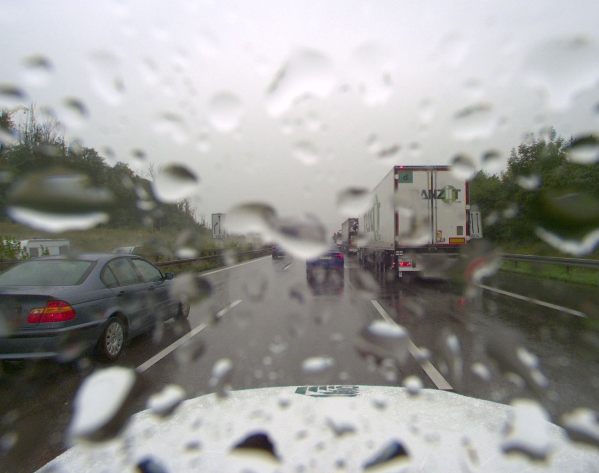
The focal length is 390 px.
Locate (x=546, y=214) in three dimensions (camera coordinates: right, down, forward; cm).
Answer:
(1423, -127, 2152)

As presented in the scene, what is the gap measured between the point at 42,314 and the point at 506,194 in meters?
28.3

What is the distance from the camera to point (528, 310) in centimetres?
2377

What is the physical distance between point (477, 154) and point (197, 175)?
23011 millimetres

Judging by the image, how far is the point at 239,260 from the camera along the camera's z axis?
1246 inches

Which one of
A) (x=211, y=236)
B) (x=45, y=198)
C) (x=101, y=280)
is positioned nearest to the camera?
(x=101, y=280)

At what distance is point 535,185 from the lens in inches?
928

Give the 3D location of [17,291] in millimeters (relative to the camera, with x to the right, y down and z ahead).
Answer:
(-2878, 556, 4165)

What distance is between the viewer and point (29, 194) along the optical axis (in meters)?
67.0

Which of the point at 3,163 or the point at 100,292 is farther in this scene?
the point at 3,163

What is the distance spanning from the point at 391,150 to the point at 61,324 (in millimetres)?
11124

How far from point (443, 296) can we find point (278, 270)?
49.0 ft

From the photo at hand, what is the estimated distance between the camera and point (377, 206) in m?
13.3

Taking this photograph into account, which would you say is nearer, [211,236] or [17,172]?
[211,236]

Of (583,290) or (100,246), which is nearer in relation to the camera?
(583,290)

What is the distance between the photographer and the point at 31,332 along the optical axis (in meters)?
4.10

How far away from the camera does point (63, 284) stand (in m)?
4.31

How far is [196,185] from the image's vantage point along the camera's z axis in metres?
30.9

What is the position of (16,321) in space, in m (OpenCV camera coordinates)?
(-2.86, 0.85, 4.12)

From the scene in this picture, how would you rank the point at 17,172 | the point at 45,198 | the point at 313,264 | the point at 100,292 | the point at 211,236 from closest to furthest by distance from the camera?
the point at 100,292, the point at 313,264, the point at 211,236, the point at 17,172, the point at 45,198

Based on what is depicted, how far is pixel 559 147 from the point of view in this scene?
2358 centimetres

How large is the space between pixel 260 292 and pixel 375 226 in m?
19.8

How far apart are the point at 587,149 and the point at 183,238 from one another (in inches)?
1108
